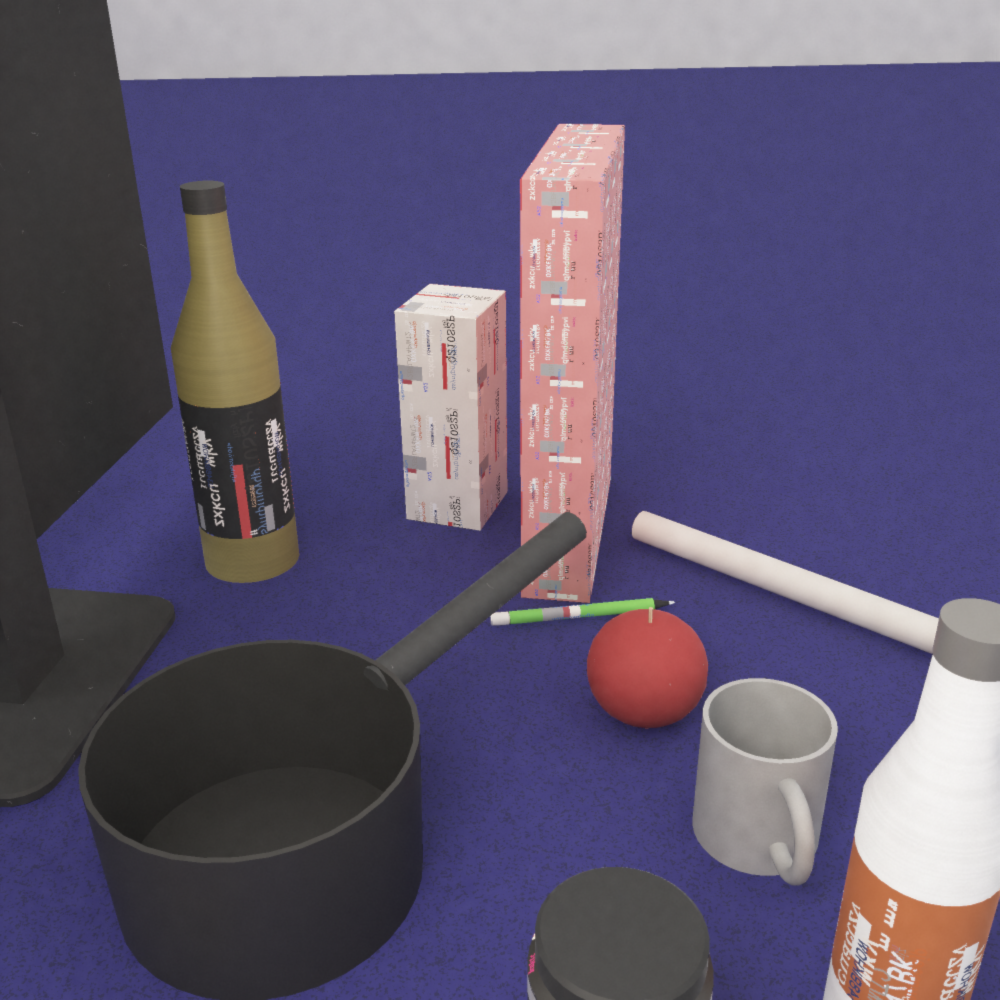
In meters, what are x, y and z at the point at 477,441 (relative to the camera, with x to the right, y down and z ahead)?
(-0.018, -0.048, 0.898)

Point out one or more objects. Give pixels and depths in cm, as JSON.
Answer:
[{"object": "bottle", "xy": [929, 832], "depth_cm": 42.7}, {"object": "pot", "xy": [272, 786], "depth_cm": 65.9}]

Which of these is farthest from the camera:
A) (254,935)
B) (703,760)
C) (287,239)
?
(287,239)

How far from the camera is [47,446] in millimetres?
780

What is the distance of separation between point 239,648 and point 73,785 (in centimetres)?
14.5

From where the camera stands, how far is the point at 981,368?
1258 millimetres

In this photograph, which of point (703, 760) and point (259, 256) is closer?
point (703, 760)

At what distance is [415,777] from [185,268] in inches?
50.18

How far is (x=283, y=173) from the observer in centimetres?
225.7

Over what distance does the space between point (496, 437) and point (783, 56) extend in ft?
10.773

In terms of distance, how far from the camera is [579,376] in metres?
0.752

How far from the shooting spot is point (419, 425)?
0.909 m

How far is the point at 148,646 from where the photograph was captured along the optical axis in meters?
0.779

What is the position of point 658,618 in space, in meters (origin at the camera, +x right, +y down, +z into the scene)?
(0.100, 0.075, 0.694)

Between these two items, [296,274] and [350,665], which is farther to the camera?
[296,274]

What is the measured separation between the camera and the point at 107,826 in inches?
19.94

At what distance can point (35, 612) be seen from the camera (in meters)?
0.729

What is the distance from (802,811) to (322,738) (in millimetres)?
282
